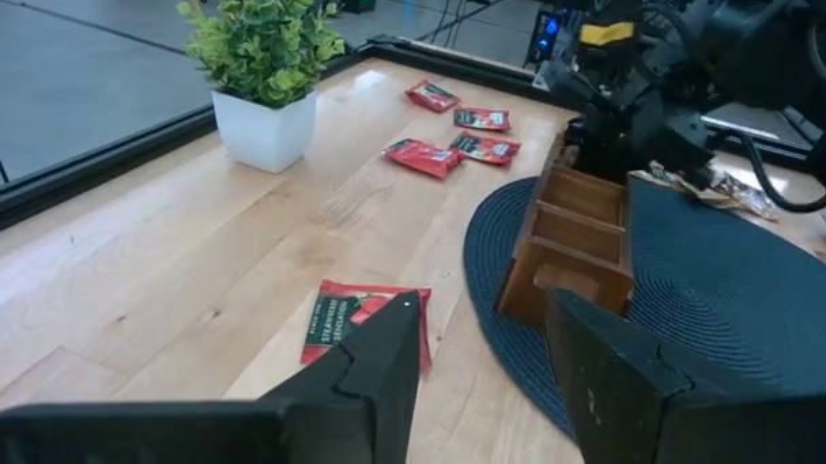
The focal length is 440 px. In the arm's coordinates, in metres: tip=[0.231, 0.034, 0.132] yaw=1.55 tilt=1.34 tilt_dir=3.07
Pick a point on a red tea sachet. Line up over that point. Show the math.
Red tea sachet: at (487, 150)
Spot straight below the gripper: below the picture
Gap right in the picture ≈ 0.072 m
Gap up in the picture ≈ 0.399 m
Picture right, in the arm's axes = (cos(yaw), sin(yaw)) = (cos(1.55), sin(1.55)) = (0.021, 1.000)
Picture up, in the arm's axes = (-sin(yaw), cos(yaw)) = (-1.000, 0.021)
Move = gap right × picture right + gap up × picture up = 0.072 × (0.021, 1.000) + 0.399 × (-1.000, 0.021) = (-0.397, 0.080) m
Target = tip + move = (0.231, 0.034) + (-0.397, 0.080) = (-0.166, 0.114) m
Distance to move = √((-0.397)² + 0.080²) = 0.405 m
Already lined up (within 0.02 m)? 0.405 ≥ 0.02, so no
